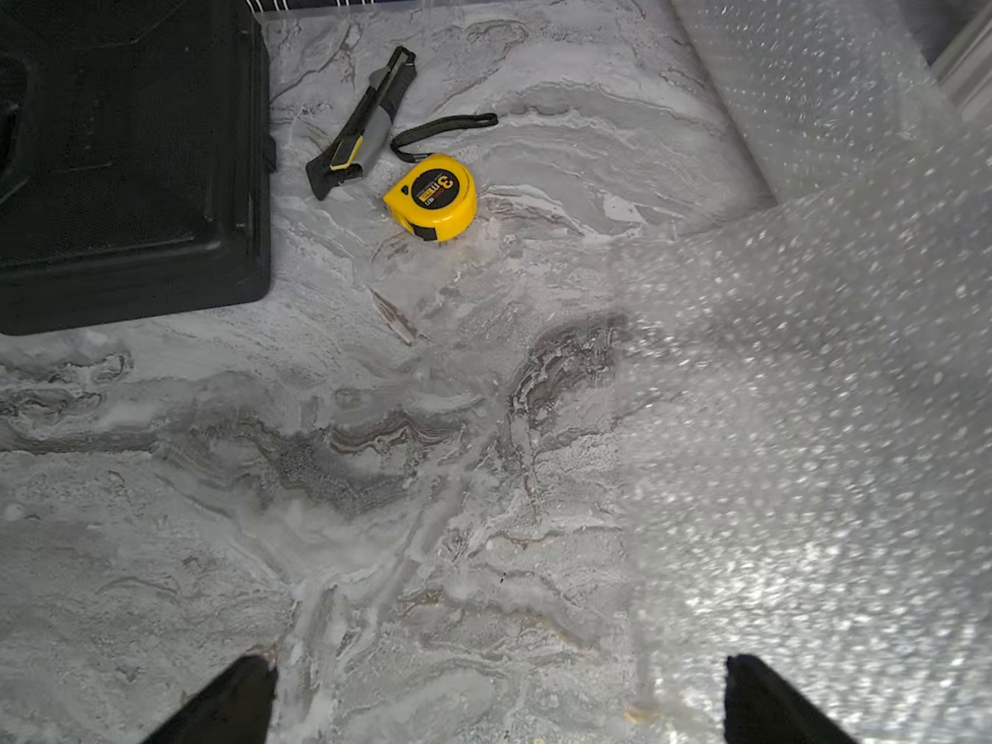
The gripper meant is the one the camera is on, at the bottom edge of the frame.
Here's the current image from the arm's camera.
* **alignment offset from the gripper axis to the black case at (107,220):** left by 9.8 in, up by 2.1 in
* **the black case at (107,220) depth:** 12.1 in
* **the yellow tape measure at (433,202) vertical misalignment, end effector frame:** up by 2.3 in
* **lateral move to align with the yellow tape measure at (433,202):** left by 2.0 in
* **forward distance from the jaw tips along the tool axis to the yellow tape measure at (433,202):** 12.3 in
